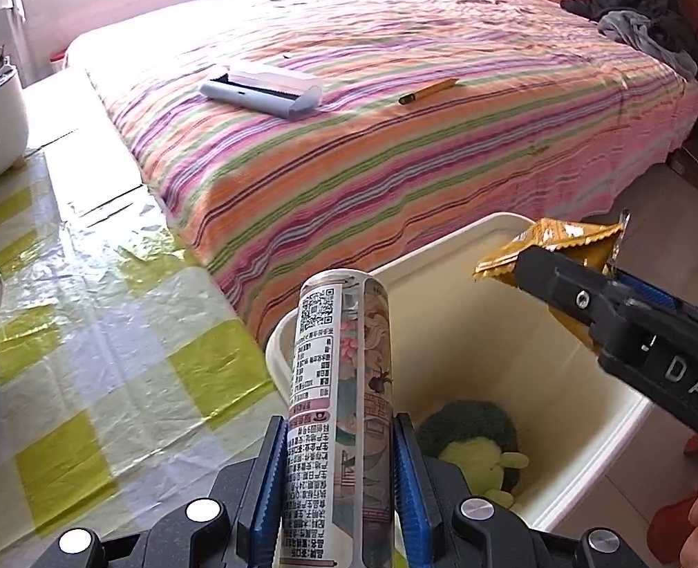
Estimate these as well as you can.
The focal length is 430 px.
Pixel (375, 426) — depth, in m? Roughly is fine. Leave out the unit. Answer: 0.10
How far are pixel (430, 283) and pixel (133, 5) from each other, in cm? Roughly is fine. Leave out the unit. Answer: 273
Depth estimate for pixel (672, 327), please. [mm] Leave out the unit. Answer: 77
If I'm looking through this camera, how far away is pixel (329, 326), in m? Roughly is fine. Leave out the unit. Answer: 0.12
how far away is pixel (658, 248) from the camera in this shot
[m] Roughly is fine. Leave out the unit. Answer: 1.02
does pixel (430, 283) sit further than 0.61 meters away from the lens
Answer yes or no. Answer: No
